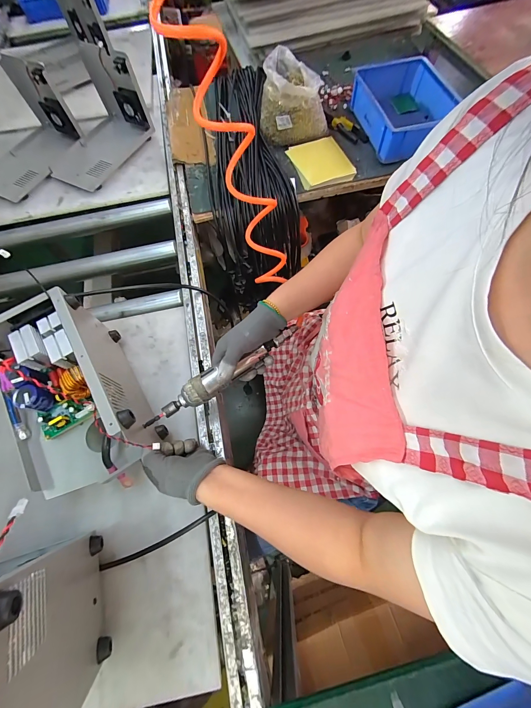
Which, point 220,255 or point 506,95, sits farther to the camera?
point 220,255

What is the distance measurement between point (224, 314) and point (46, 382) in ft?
2.565

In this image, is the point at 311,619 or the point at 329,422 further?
the point at 311,619

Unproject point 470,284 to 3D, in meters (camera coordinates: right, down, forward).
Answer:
(0.136, -0.046, 0.186)

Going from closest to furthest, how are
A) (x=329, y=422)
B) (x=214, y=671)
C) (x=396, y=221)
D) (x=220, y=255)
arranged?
1. (x=396, y=221)
2. (x=329, y=422)
3. (x=214, y=671)
4. (x=220, y=255)

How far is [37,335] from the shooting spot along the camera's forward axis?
0.415 meters

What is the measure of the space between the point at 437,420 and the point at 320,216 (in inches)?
49.30

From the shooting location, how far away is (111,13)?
121.9cm

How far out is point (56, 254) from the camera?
0.786 meters

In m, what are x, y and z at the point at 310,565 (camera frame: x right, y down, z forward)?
(0.050, 0.235, 0.313)

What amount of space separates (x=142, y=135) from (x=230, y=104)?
282 millimetres

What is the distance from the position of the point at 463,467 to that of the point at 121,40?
171.8 centimetres

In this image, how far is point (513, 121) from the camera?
0.184 meters

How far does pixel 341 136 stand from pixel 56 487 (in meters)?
1.012

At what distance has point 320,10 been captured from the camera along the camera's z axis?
0.880m

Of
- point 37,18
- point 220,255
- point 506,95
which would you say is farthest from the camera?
point 37,18

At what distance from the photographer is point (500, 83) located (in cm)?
19.0

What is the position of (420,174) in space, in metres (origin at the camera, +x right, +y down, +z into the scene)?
(0.128, -0.149, 0.233)

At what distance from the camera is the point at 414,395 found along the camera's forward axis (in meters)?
0.213

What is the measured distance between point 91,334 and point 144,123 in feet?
2.168

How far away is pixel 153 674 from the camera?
14.23 inches

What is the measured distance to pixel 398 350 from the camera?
0.790 ft
